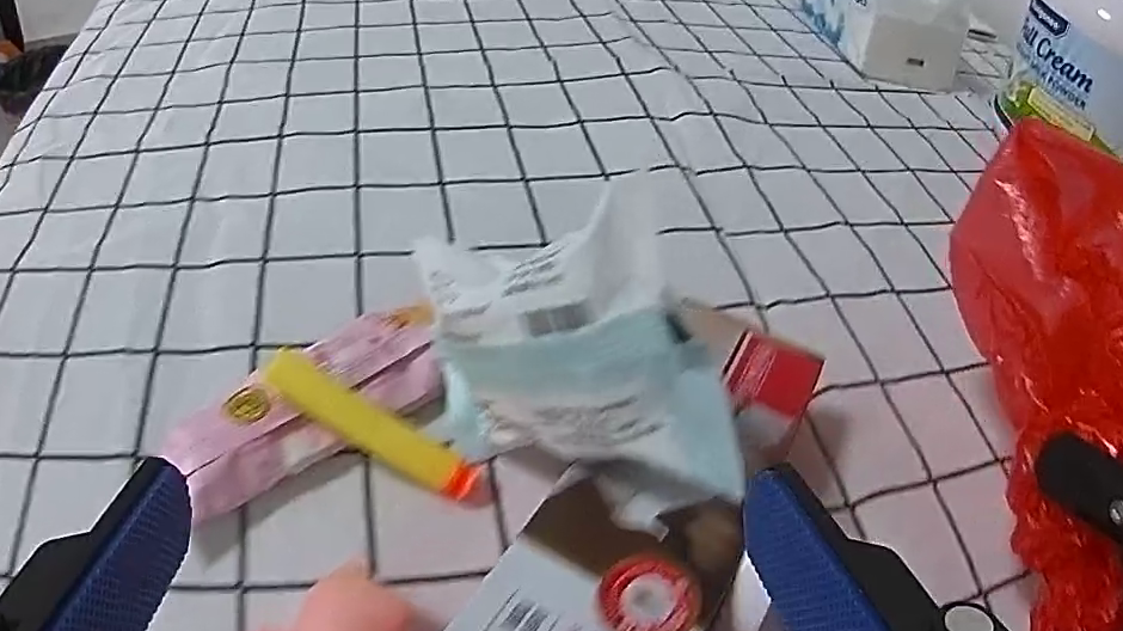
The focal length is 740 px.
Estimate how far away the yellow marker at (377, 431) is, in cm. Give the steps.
Real span ≈ 7.2 cm
Opposite edges: (270, 362), (472, 493)
Span in the image = √((472 - 270)² + (493 - 362)²) = 241 px
Distance = focal length · real span / span in the image = 740 · 7.2 / 241 = 22.1 cm
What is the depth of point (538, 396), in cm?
17.7
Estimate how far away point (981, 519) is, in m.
0.204
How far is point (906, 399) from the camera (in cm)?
24.6
